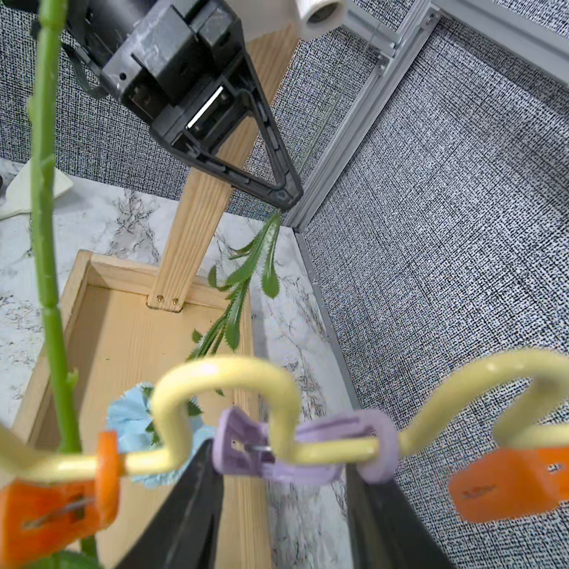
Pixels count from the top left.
Centering the tool tip on the orange clip @ x=51, y=513 calls for a sideways translation of 5.7cm to the left.
Relative to the jaws, the side-to-side position of the purple clip @ x=322, y=473 is 1.0cm to the right.
